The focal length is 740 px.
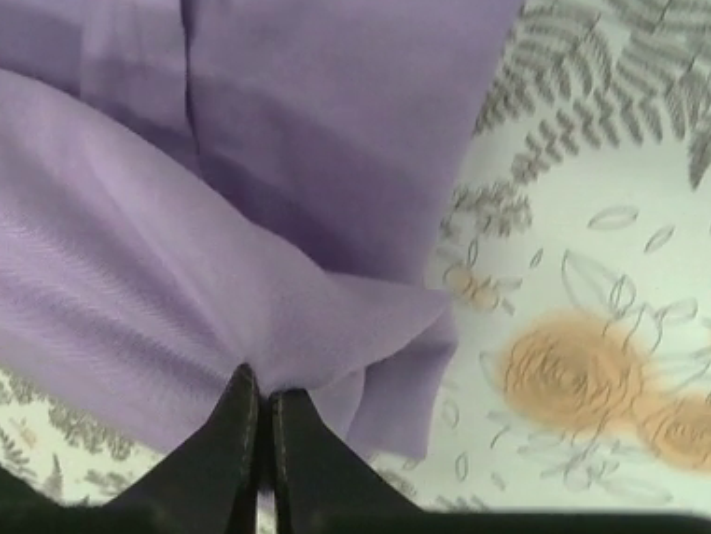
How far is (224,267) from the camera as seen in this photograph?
14.8cm

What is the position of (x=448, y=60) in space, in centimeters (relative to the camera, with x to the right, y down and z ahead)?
(2.4, -5.4, 19.6)

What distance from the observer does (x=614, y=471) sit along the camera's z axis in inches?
10.01

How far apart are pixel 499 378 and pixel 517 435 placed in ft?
0.081

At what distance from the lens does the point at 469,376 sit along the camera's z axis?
0.255m

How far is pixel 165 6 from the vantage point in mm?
203

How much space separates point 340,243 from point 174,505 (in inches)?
6.01

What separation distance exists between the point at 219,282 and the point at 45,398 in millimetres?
231

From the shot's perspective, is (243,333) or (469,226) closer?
(243,333)

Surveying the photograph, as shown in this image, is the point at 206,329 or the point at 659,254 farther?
the point at 659,254

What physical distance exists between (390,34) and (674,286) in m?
0.108

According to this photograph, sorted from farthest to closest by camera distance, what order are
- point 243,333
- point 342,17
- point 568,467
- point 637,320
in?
point 568,467, point 637,320, point 342,17, point 243,333

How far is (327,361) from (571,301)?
0.370 feet

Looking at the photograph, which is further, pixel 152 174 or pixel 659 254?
pixel 659 254

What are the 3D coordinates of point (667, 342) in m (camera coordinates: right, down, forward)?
(0.092, 0.023, 0.227)

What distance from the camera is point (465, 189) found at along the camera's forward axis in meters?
0.224

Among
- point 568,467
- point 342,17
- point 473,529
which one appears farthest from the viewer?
point 568,467

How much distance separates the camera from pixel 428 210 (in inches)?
8.60

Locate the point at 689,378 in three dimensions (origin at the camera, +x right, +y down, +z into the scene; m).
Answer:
(0.100, 0.034, 0.230)

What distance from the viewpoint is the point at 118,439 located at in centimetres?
33.1

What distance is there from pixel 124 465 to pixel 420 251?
200mm

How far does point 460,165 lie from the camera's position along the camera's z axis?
8.52 inches

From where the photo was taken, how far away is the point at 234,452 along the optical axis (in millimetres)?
94
